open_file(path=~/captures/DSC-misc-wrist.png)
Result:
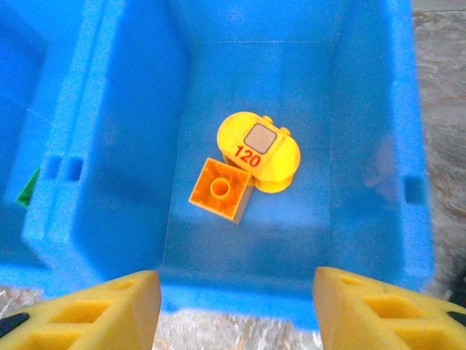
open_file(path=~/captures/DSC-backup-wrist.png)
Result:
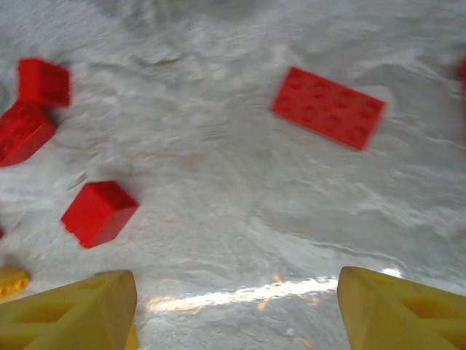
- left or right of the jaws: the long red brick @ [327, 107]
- right
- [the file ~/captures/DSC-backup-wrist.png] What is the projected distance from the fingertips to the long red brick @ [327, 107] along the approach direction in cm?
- 10.8 centimetres
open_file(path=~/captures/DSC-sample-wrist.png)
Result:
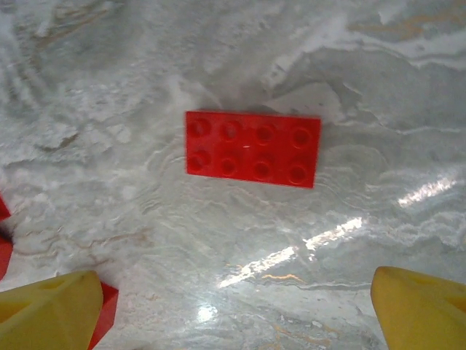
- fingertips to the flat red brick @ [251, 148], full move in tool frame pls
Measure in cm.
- 0.7 centimetres to the right, 2.7 centimetres up, 5.5 centimetres forward
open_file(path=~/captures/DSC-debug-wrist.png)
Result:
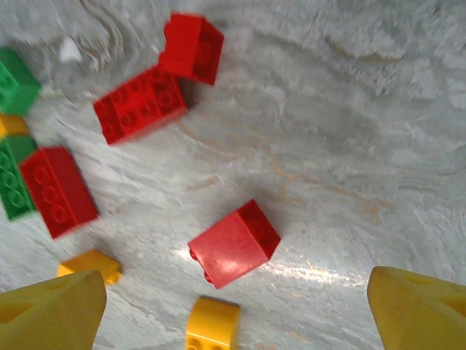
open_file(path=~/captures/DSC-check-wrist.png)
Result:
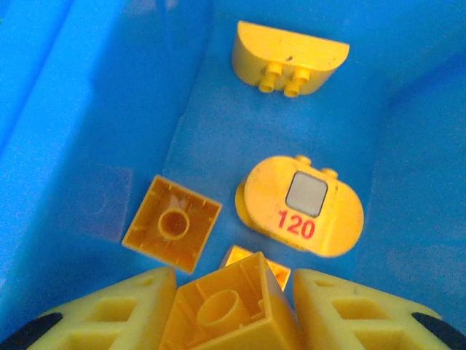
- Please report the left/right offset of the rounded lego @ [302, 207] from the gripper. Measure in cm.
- 3.2 centimetres to the right
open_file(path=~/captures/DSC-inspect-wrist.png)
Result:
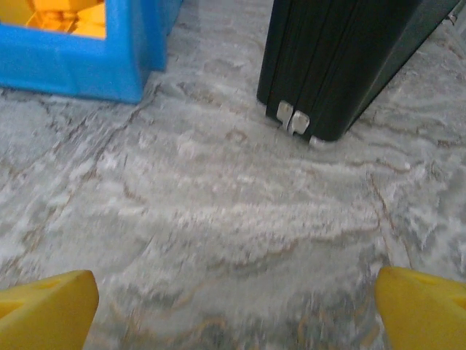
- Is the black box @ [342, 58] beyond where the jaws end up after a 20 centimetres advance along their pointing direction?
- no
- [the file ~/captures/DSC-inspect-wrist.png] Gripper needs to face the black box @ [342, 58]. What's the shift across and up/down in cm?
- 5.2 centimetres to the right, 6.5 centimetres up
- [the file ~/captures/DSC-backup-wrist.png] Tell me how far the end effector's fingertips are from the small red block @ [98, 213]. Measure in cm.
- 14.5 centimetres
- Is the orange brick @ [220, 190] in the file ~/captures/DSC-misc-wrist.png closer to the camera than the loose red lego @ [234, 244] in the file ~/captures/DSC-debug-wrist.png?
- no
